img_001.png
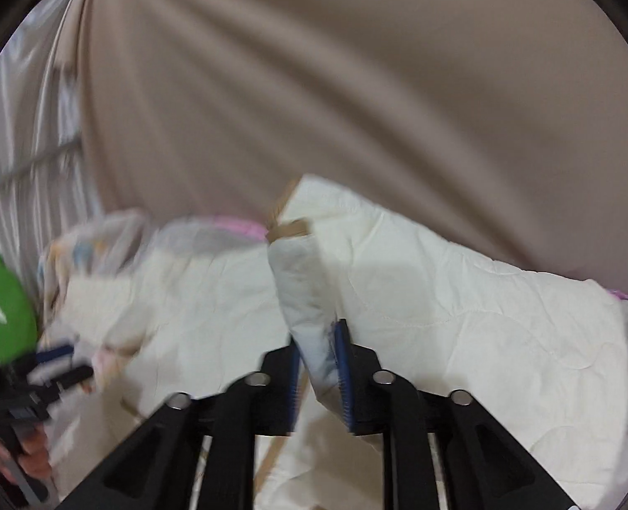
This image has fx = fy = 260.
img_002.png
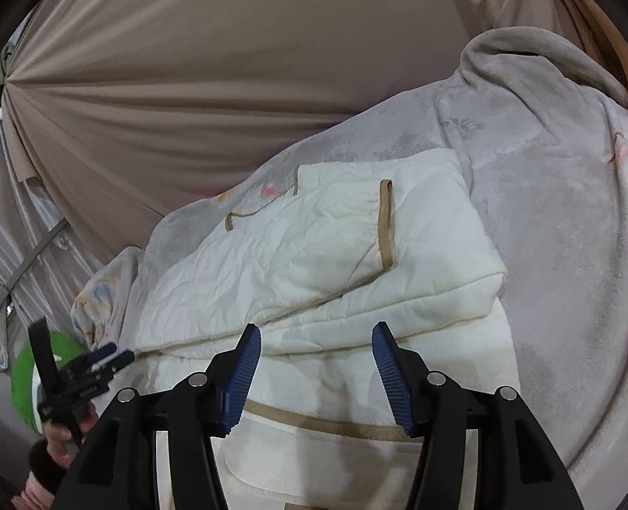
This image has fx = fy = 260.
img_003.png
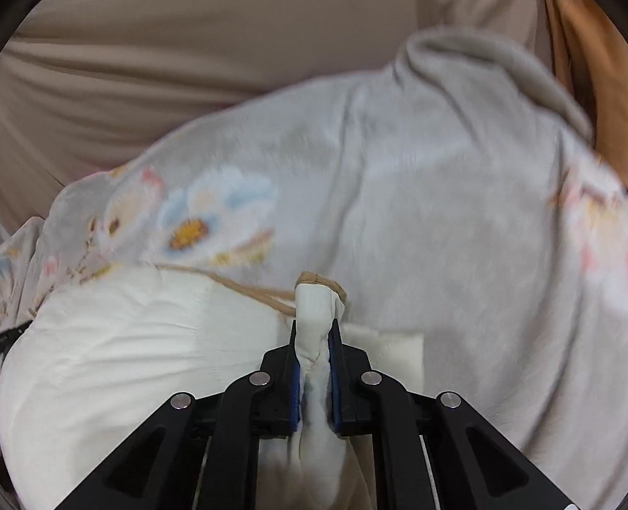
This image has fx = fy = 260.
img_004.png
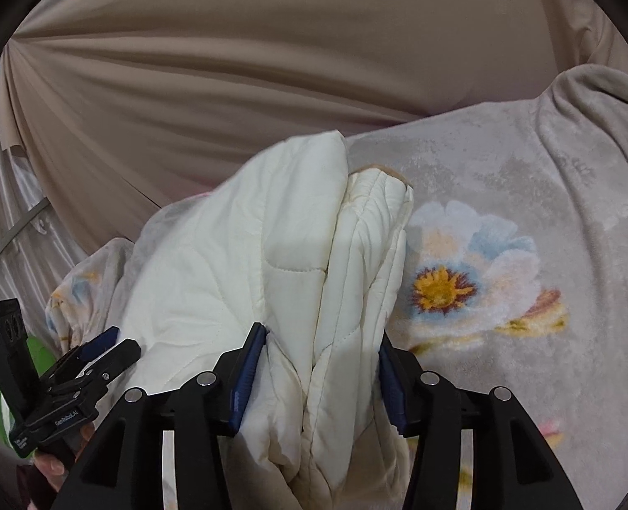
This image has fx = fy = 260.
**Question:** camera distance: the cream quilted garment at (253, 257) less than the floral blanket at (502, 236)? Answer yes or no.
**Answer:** yes

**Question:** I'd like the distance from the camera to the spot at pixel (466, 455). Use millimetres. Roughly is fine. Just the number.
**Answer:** 90

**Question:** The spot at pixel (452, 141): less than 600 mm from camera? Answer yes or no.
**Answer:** yes

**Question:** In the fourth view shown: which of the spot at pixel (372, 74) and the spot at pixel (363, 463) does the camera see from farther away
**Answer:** spot at pixel (372, 74)

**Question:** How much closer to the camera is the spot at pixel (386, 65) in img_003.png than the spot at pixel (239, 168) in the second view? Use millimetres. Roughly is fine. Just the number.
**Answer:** 211

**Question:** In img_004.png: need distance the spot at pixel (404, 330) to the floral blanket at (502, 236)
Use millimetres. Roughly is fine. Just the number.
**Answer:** 122

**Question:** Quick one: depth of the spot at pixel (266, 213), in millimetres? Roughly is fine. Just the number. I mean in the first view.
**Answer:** 296

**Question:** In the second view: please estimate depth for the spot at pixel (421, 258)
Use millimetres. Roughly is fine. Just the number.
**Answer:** 152

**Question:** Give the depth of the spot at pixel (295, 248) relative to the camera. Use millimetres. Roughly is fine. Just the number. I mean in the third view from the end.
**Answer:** 215

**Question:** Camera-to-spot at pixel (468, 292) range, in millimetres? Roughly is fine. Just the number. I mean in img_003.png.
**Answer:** 130

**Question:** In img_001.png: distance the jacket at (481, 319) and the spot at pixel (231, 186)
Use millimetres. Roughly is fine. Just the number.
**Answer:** 314

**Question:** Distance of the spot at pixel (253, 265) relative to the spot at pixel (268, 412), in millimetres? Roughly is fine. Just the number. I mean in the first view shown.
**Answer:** 321

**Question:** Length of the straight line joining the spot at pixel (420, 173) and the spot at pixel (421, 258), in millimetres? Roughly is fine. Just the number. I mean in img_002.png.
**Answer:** 98

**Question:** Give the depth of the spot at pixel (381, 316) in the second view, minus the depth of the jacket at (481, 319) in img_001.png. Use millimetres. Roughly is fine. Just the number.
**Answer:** -64

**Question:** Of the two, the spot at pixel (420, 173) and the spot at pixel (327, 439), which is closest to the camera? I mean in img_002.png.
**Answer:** spot at pixel (327, 439)

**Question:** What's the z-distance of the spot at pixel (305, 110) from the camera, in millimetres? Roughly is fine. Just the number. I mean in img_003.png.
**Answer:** 315

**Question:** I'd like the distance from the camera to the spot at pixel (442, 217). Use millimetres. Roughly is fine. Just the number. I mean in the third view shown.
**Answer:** 174

